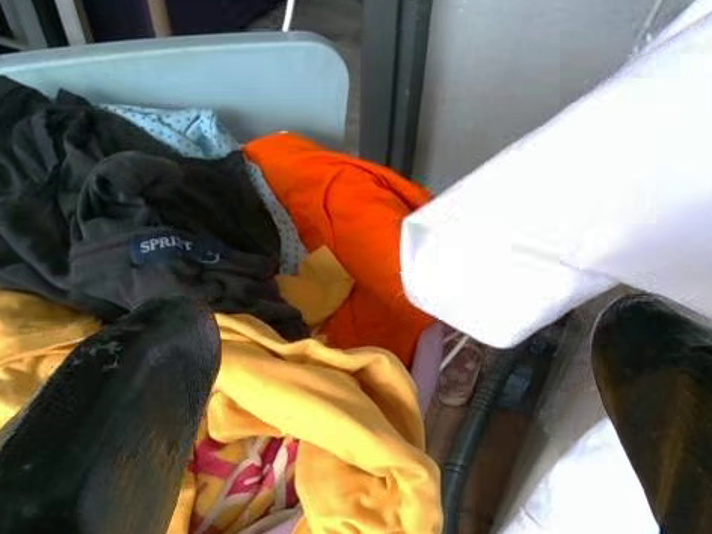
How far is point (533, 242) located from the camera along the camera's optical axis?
0.18m

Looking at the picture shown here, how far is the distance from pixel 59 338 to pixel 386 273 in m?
0.19

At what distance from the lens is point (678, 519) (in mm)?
77

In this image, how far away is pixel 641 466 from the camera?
3.40 inches

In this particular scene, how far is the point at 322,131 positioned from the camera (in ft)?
1.65

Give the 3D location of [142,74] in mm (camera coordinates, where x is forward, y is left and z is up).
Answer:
(431, 146, 131)

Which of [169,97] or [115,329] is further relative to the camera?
[169,97]

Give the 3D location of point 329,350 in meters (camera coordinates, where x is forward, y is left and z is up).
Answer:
(0.283, 0.012, -0.038)

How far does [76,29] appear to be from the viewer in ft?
3.83

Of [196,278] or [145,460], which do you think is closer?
[145,460]

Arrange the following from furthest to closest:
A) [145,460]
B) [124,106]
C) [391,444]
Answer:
1. [124,106]
2. [391,444]
3. [145,460]

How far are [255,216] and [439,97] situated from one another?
0.56 metres

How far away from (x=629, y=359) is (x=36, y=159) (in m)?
0.38

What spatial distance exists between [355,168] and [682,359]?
35.1cm

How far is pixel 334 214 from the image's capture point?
424 mm

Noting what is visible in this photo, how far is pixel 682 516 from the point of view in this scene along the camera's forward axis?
0.08 meters

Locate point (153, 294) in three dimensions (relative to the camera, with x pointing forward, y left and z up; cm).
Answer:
(31.0, 10.1, -1.4)

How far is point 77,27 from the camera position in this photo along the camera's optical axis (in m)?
1.17

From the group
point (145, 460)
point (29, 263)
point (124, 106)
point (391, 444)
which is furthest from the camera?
point (124, 106)

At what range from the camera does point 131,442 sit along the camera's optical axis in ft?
0.22

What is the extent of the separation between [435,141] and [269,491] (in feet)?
2.44

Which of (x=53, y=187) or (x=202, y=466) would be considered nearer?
(x=202, y=466)

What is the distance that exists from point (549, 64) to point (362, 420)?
696 mm
